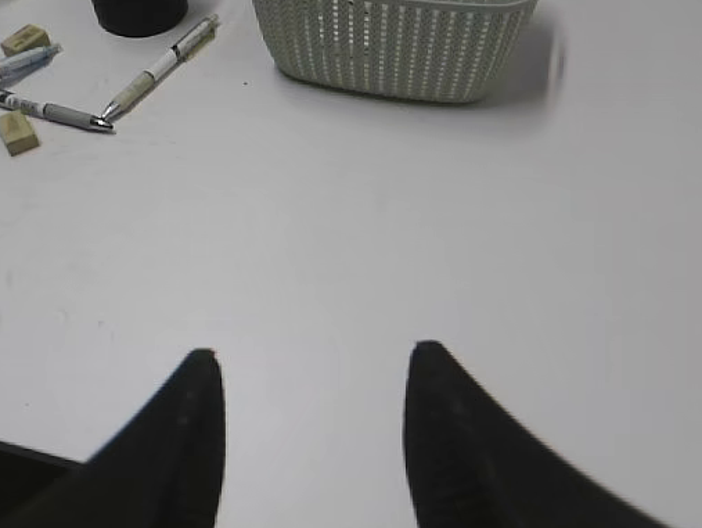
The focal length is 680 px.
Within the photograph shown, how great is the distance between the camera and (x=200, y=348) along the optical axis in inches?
14.81

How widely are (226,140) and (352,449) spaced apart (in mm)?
247

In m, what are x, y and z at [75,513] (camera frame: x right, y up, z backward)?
(-0.029, -0.026, -0.070)

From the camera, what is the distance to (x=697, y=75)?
1.728 feet

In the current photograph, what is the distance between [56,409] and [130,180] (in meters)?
0.168

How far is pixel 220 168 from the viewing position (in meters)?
0.468

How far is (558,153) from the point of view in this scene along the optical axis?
47.7 cm

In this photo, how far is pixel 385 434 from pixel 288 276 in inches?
4.51

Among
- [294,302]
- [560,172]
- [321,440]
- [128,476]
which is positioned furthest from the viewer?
[560,172]

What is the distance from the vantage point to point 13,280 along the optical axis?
0.409m

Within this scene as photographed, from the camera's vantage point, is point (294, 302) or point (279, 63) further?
point (279, 63)

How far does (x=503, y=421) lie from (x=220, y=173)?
1.304 ft

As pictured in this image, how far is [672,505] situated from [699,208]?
20.0 centimetres

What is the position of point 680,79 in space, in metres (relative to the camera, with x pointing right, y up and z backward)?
(0.247, 0.139, -0.523)

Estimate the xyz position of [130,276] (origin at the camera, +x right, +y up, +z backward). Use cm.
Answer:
(-13.5, -0.8, -41.1)

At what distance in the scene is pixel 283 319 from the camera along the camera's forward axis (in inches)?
15.45

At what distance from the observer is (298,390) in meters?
0.366

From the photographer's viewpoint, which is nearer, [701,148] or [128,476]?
[128,476]

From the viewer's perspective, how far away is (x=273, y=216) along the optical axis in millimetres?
440

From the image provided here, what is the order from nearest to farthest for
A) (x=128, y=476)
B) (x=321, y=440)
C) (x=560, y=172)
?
(x=128, y=476), (x=321, y=440), (x=560, y=172)

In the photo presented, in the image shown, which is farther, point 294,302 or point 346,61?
point 346,61

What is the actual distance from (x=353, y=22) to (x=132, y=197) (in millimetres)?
189

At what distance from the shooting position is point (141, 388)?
1.202ft
